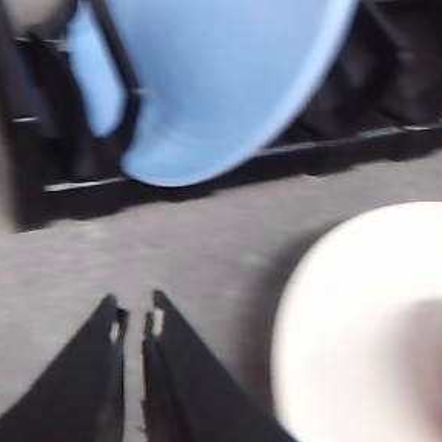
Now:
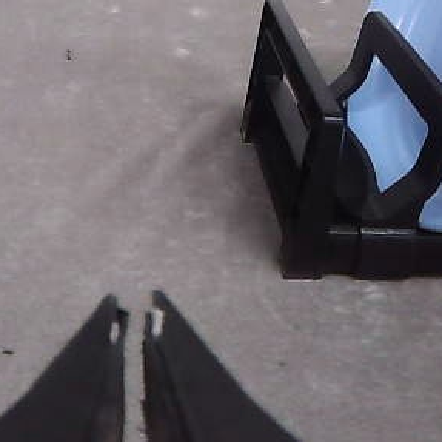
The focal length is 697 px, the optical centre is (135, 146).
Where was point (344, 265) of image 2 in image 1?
[66, 211]
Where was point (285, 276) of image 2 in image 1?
[17, 230]
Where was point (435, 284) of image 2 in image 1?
[143, 211]
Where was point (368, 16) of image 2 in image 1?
out of view
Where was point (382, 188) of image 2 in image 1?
[94, 133]
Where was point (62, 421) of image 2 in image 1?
on the gripper
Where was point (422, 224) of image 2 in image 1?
[126, 171]
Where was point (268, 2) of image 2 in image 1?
out of view
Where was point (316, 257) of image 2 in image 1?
[40, 213]
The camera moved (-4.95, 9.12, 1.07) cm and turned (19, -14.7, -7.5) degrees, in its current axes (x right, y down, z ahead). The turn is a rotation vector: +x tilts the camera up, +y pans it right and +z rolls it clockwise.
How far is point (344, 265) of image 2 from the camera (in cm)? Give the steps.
Same point in image 1: (66, 211)
Lens distortion: small
Without the rotation = (66, 211) rotated by (-19, 14.7, 7.5) degrees = (224, 464)
Disparity in y = 464 − 265 = 199 px
Pixels from centre = 464 − 146 = 318 px
Depth = (focal length × move down − pixels from centre × move ahead) ÷ disparity = (697 × 9.12 − 318 × 1.07) ÷ 199 = (6356.64 − 340.26) ÷ 199 = 6016.38 ÷ 199 = 30.2 cm
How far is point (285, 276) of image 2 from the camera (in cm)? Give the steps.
Same point in image 1: (17, 230)
Lens distortion: small
Without the rotation = (17, 230) rotated by (-19, 14.7, 7.5) degrees = (168, 476)
Disparity in y = 476 − 276 = 200 px
Pixels from centre = 476 − 146 = 330 px
Depth = (focal length × move down − pixels from centre × move ahead) ÷ disparity = (697 × 9.12 − 330 × 1.07) ÷ 200 = (6356.64 − 353.1) ÷ 200 = 6003.54 ÷ 200 = 30.0 cm
